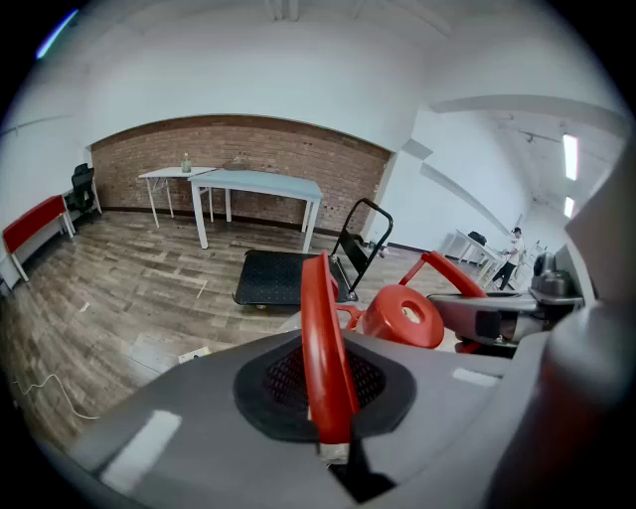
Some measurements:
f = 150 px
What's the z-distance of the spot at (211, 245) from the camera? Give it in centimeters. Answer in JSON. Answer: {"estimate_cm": 147.3}
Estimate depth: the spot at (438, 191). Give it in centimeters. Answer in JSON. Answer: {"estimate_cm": 199.7}
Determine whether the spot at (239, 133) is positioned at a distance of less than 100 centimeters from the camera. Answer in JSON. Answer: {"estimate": false}
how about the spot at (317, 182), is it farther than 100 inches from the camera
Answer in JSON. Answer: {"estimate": false}
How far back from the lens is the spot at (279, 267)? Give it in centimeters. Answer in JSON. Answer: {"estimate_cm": 120.3}
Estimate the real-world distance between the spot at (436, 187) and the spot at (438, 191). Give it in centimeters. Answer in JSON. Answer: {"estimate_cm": 9.4}
